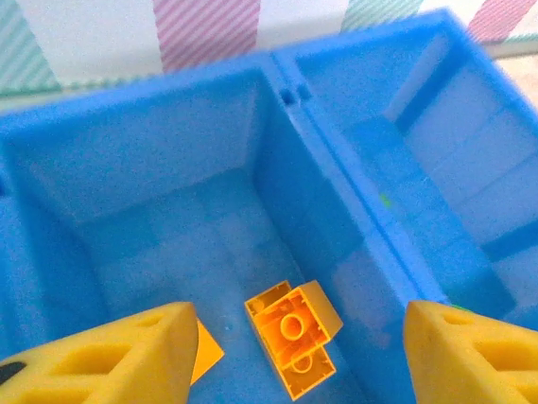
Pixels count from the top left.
- Lining up with the orange brick at (291, 330) — what's the left/right and up/down move for the gripper? No need to be exact.
- Move 0.00m left and 0.09m down.
- if the hand moves 0.2m straight ahead, does it still fall short of the orange brick at (291, 330)
Answer yes or no.
- No
